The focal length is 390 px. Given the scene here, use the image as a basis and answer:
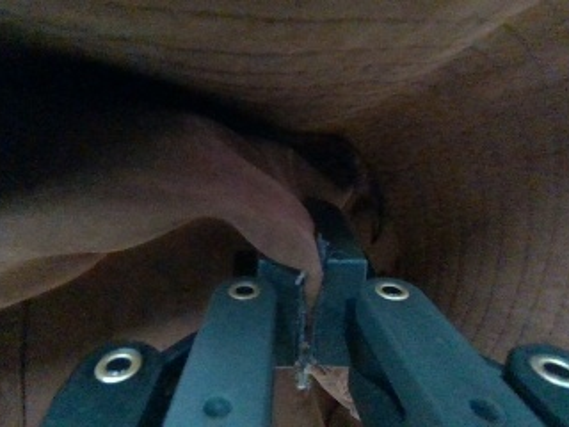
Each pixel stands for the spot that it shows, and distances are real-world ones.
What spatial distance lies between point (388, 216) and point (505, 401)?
0.417 feet

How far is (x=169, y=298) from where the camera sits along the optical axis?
0.499 feet

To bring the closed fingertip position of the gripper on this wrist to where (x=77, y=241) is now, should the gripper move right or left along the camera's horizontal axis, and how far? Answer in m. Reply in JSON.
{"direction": "left", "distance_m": 0.041}

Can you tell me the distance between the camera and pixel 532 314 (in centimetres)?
11.3

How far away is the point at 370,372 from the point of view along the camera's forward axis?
0.073 metres

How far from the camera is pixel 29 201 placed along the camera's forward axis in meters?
0.083

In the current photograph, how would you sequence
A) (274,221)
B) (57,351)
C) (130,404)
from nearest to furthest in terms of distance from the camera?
(130,404), (274,221), (57,351)

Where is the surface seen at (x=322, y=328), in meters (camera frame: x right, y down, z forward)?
(0.008, 0.025, 0.086)

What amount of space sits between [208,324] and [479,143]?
3.76 inches

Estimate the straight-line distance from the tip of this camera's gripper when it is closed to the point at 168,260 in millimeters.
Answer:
61

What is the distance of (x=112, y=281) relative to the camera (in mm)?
143

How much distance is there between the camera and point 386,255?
17.7 cm

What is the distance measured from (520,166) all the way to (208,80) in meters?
0.086

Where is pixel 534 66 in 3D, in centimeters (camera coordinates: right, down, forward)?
(5.5, -3.2, 8.9)

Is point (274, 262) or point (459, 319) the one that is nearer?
point (274, 262)

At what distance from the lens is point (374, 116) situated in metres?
0.135

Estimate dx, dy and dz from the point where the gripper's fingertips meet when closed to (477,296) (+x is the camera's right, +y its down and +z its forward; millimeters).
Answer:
(65, 22, 25)

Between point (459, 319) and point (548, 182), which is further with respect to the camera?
point (459, 319)

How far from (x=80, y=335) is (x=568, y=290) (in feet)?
0.503

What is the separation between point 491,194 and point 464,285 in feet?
0.125

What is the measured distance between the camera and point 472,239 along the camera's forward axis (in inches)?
5.48

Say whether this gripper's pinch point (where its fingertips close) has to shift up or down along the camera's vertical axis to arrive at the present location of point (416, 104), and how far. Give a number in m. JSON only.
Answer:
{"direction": "up", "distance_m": 0.039}

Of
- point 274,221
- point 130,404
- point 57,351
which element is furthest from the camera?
point 57,351

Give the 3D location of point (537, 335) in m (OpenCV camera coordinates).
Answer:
(0.069, 0.034, 0.111)

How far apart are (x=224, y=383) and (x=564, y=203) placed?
94 mm

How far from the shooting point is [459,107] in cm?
10.9
